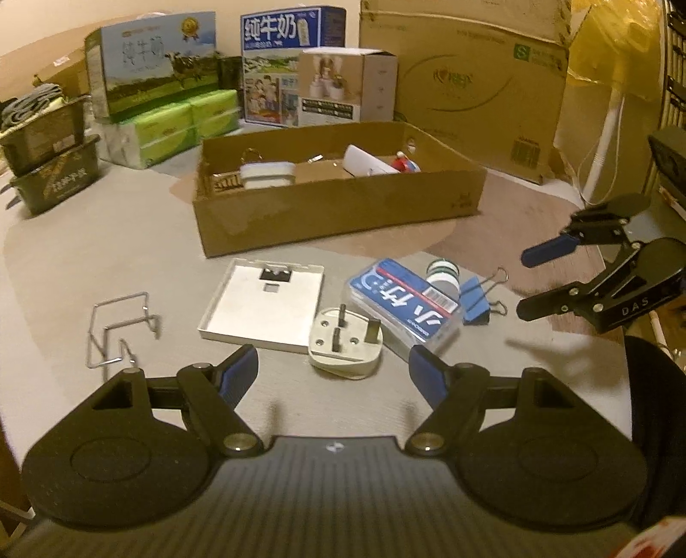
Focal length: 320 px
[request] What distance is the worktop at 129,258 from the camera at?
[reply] about 29.8 centimeters
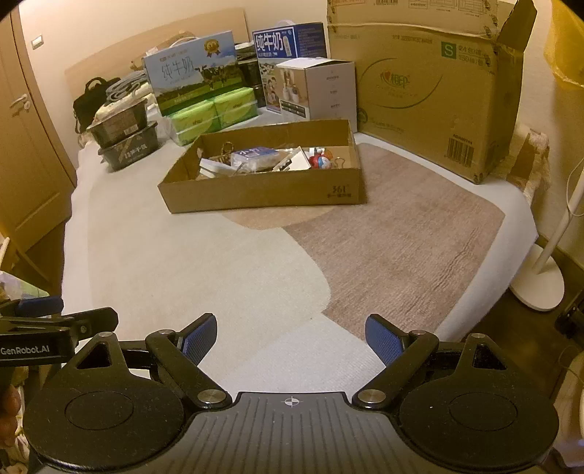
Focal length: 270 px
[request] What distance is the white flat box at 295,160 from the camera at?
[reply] about 46.1 centimeters
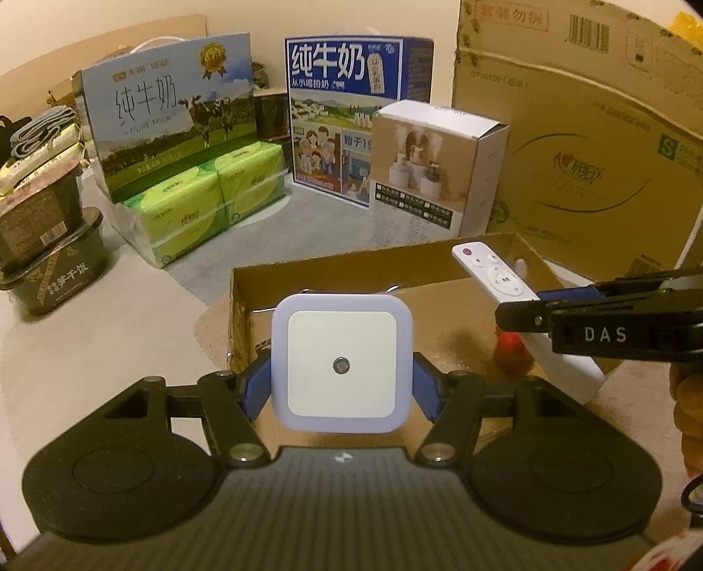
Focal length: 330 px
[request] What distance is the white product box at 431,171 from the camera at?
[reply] about 33.8 centimeters
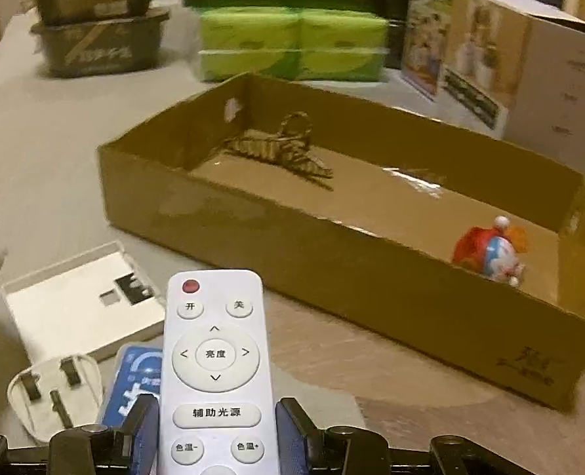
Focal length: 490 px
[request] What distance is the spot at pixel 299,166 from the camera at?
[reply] about 43.8 centimeters
